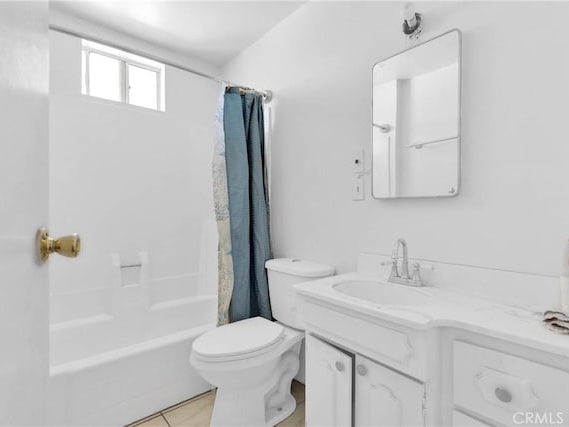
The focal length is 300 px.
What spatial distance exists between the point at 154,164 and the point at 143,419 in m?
1.68

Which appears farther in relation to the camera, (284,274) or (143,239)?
(143,239)

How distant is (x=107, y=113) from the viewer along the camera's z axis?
2.14 m

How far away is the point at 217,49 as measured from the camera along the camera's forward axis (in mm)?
2411

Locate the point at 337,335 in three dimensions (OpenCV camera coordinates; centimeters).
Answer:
(20, 46, 113)

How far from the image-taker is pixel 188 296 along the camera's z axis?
2.48 meters

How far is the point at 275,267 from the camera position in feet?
5.92

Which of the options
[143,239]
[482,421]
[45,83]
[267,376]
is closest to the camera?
[45,83]

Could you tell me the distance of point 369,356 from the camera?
1030 millimetres

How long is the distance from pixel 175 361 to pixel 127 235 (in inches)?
38.4

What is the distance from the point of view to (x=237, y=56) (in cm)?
250

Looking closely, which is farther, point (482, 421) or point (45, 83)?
point (482, 421)

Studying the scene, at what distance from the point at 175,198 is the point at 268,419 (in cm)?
169

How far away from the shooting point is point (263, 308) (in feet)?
6.41

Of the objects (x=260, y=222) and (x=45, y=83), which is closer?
(x=45, y=83)

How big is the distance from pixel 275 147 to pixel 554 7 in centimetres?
151

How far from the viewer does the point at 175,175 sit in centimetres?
247

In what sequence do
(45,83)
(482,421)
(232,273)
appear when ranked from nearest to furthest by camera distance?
(45,83) → (482,421) → (232,273)

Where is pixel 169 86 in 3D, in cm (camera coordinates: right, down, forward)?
(-92, -102, 242)

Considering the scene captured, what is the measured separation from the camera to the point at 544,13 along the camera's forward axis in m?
1.00

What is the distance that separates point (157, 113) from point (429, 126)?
1.98m

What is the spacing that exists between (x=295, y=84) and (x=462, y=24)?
3.32 feet

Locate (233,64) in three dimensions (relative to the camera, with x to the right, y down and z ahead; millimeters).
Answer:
(-429, -1256, 2549)
